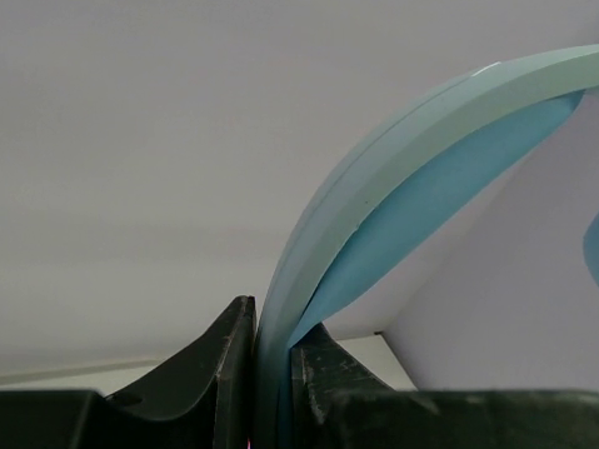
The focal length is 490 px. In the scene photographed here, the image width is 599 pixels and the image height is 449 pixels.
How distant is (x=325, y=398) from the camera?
0.071m

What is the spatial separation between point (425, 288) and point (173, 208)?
25.10 inches

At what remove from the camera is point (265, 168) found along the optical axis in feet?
2.093

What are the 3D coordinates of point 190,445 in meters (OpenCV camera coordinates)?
(-0.013, 0.027, 0.058)

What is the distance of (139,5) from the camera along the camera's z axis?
0.436 m

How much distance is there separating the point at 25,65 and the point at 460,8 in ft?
1.558

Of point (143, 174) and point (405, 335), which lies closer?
point (143, 174)

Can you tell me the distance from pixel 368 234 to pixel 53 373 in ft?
2.488

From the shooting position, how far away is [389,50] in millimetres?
591

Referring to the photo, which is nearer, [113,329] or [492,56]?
[492,56]

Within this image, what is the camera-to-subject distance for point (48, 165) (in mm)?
501

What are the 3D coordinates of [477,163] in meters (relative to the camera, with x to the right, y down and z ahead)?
(0.042, -0.014, 0.117)

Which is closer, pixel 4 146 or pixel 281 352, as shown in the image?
pixel 281 352

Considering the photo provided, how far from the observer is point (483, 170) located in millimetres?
118

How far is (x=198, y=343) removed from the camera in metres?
0.103

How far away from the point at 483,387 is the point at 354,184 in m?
0.954

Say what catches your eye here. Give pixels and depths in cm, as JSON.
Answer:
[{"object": "headband", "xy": [413, 159], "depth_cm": 10.5}]

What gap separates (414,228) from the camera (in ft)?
0.386
